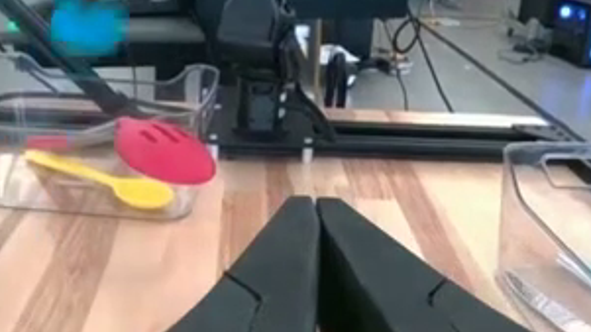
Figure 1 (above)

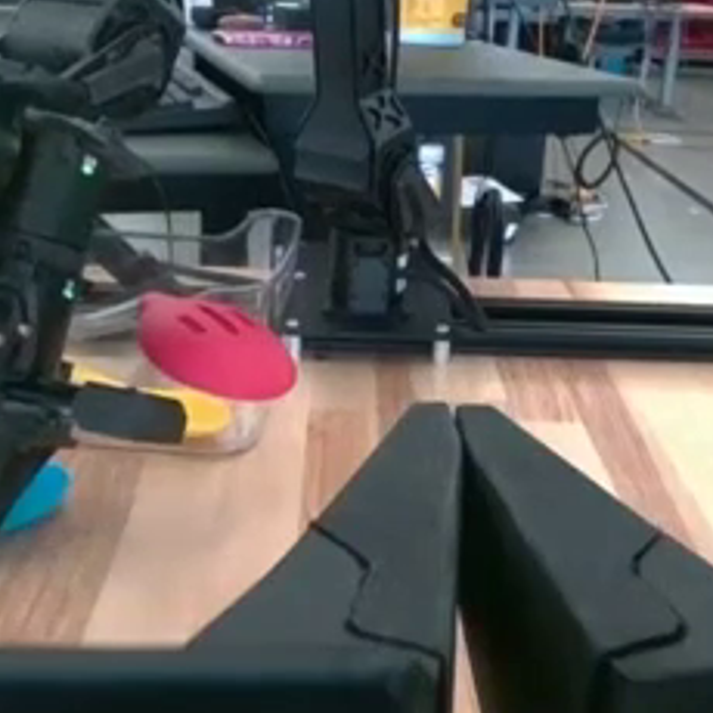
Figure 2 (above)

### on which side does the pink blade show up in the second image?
Left.

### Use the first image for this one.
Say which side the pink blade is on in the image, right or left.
Left.

